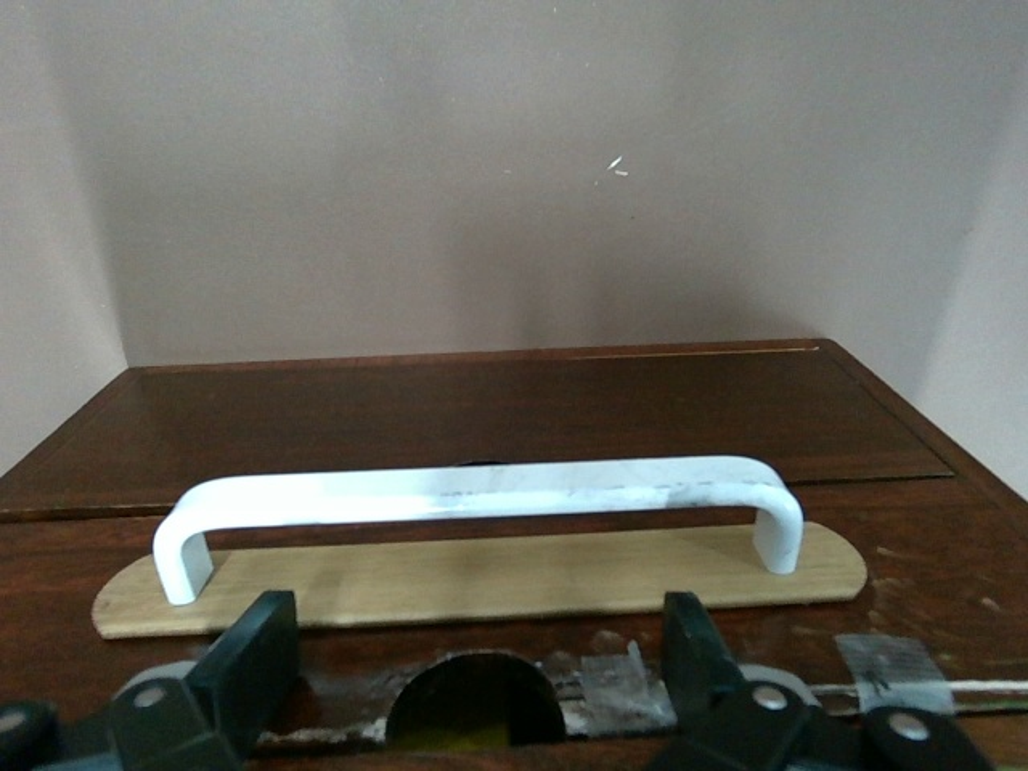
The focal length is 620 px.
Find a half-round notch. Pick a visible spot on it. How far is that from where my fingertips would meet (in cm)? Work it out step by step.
Where the fingertips would meet: pixel (480, 627), depth ~ 16.4 cm
Half-round notch: pixel (468, 715), depth ~ 14.0 cm
Forward = object depth - fingertip depth = 14.0 - 16.4 = -2.4 cm
Right of the fingertips ~ -0.1 cm
Down from the fingertips ~ 1.1 cm
Total distance = sqrt(forward**2 + right**2 + down**2) = sqrt((-2.4)**2 + (-0.1)**2 + 1.1**2) = 2.6 cm
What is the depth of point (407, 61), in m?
0.24
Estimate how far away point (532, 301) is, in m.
0.29
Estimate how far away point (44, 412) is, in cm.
30.9
